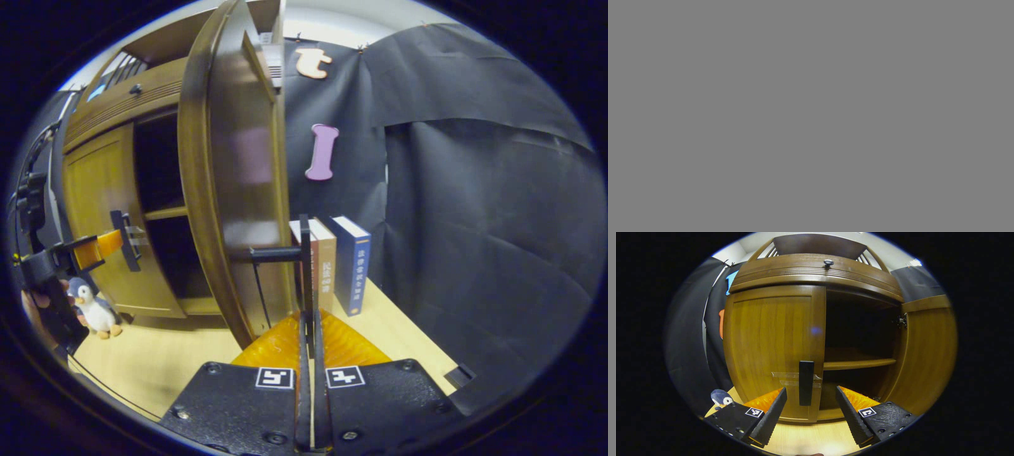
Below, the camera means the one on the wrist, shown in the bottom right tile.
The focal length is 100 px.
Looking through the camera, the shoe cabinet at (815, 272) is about 17.1 centimetres away.
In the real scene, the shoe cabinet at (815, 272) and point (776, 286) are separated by 9.5 centimetres, point to point.
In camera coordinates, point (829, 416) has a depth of 29.2 centimetres.
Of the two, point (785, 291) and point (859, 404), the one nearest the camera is point (859, 404).
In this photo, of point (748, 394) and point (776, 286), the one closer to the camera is point (776, 286).
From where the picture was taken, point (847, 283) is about 17.8 centimetres away.
